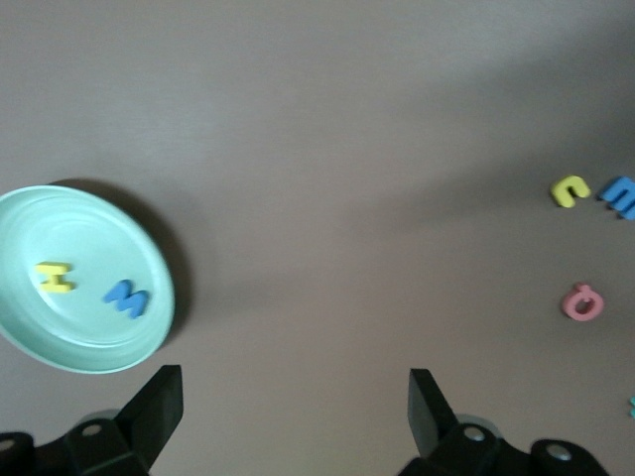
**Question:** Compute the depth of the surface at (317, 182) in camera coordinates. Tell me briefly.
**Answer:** The z-distance from the camera to the surface at (317, 182) is 345 mm.

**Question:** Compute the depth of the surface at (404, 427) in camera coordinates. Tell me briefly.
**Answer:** The z-distance from the camera to the surface at (404, 427) is 432 mm.

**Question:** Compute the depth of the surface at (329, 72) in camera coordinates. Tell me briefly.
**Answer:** The z-distance from the camera to the surface at (329, 72) is 314 mm.

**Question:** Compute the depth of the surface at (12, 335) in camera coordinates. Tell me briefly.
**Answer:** The z-distance from the camera to the surface at (12, 335) is 389 mm.

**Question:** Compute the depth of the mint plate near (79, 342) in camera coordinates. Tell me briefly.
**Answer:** The z-distance from the camera to the mint plate near (79, 342) is 406 mm.

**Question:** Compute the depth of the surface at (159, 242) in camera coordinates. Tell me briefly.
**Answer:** The z-distance from the camera to the surface at (159, 242) is 372 mm.

